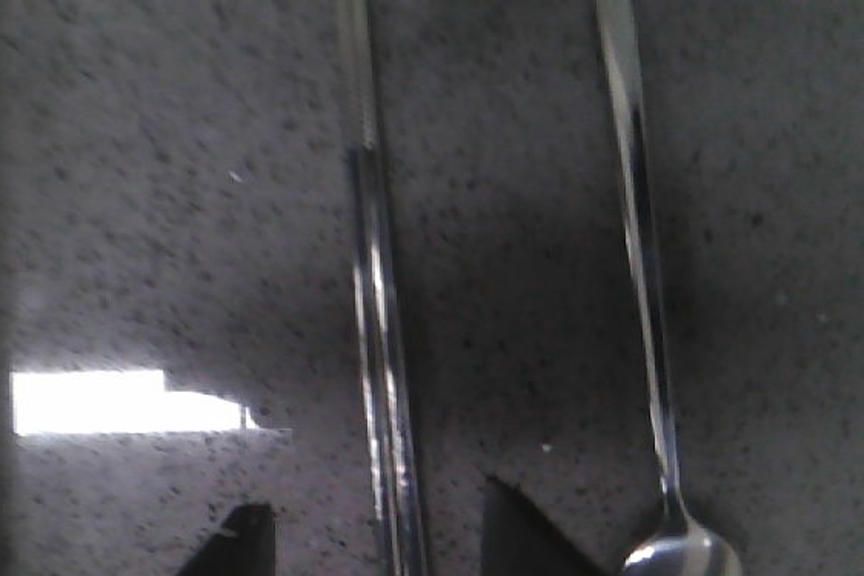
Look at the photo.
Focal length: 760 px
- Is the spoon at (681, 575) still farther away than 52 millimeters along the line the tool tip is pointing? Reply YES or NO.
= YES
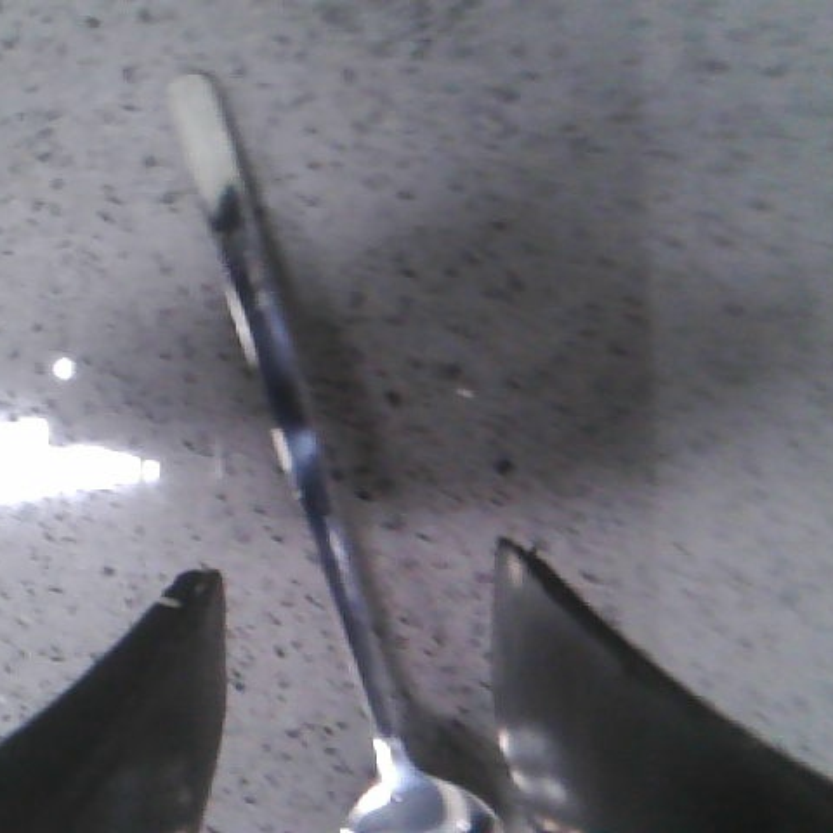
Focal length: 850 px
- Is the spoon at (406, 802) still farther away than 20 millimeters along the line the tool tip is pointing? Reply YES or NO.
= YES
